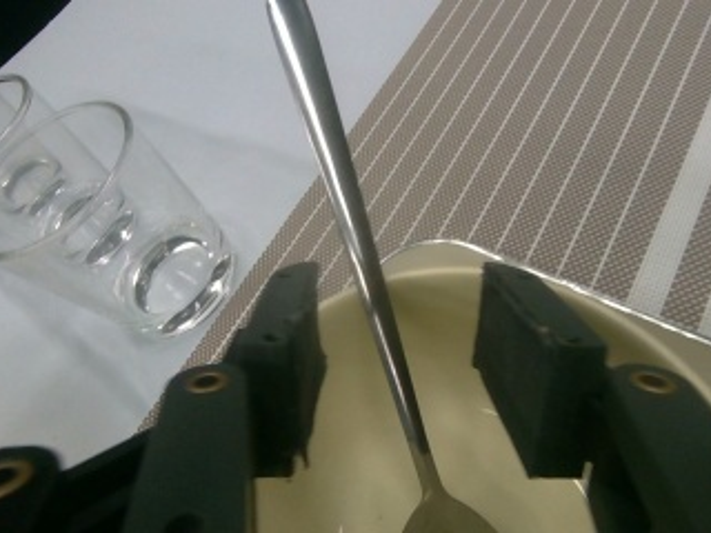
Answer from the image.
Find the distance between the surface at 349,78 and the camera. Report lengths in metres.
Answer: 0.282 m
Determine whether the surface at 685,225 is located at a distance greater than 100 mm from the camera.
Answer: Yep
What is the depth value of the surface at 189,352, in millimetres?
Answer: 219 mm
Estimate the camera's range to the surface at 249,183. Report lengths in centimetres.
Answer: 26.3 cm
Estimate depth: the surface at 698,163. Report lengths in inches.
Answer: 7.4 in
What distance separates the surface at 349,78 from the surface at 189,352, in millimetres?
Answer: 177 mm
